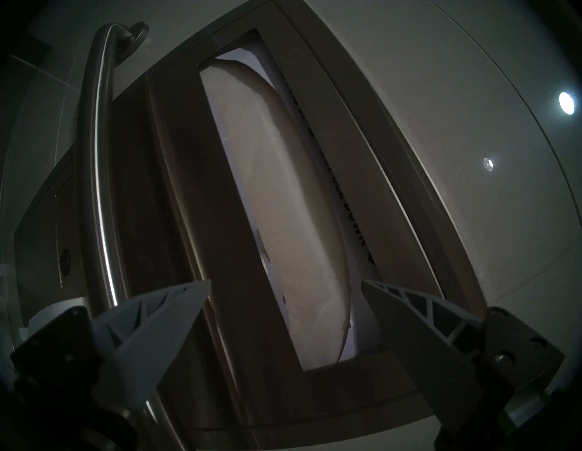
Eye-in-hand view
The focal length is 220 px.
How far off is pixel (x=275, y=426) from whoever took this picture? Approximately 0.15 m.
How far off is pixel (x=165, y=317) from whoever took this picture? Approximately 0.07 m.
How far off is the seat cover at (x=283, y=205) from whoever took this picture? Approximately 0.19 m.
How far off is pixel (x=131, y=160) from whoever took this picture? Approximately 0.24 m.
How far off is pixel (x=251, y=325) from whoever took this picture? Approximately 0.17 m.
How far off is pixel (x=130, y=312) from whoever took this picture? Approximately 0.07 m.
